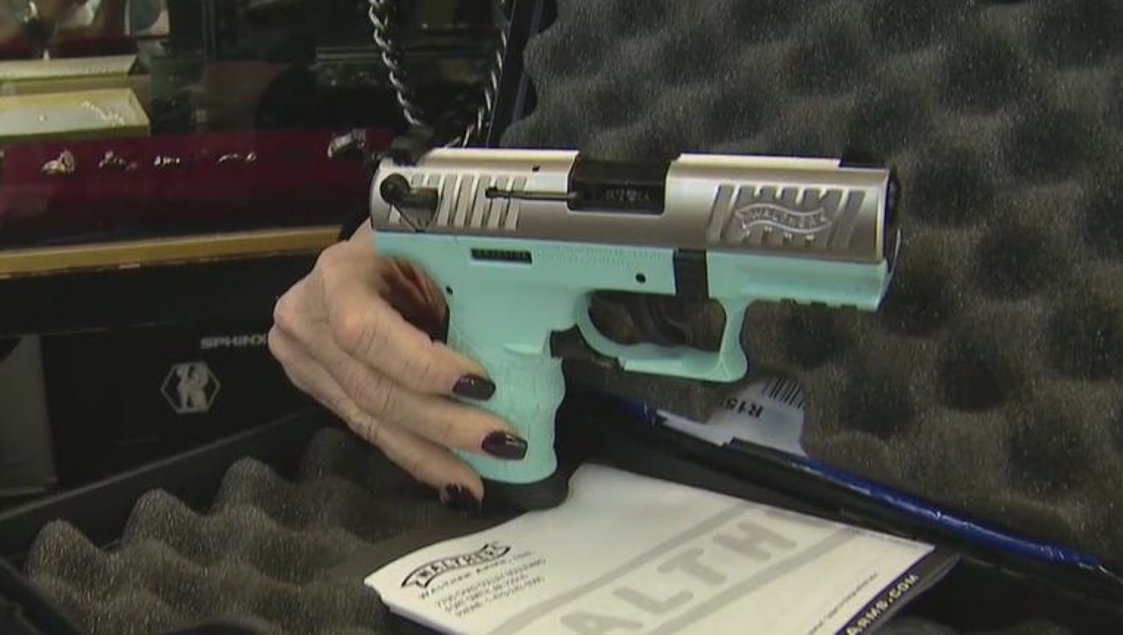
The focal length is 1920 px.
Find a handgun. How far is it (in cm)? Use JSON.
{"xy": [622, 244], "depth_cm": 53.9}
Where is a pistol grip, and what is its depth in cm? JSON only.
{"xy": [522, 413], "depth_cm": 59.5}
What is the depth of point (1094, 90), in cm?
57.6
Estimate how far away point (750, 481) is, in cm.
61.6
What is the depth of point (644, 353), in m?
0.584
